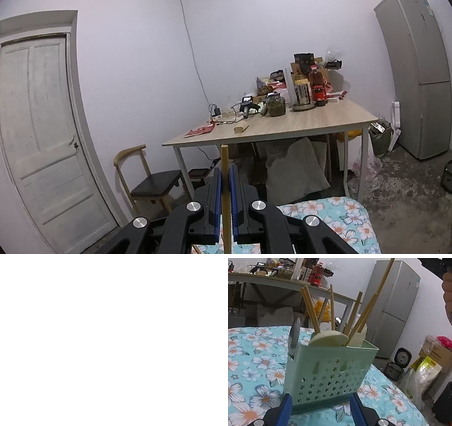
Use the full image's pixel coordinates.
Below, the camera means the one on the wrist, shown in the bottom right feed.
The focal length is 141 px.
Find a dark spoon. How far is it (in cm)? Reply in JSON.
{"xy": [294, 337], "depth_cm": 21.4}
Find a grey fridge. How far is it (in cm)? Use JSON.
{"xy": [396, 308], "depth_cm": 180.2}
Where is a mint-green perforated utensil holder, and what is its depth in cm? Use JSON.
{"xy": [329, 374], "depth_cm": 24.7}
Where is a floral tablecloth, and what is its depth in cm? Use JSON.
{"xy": [238, 390], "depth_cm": 24.0}
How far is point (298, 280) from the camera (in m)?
1.09
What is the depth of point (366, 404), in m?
0.33
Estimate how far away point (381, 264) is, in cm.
176.1
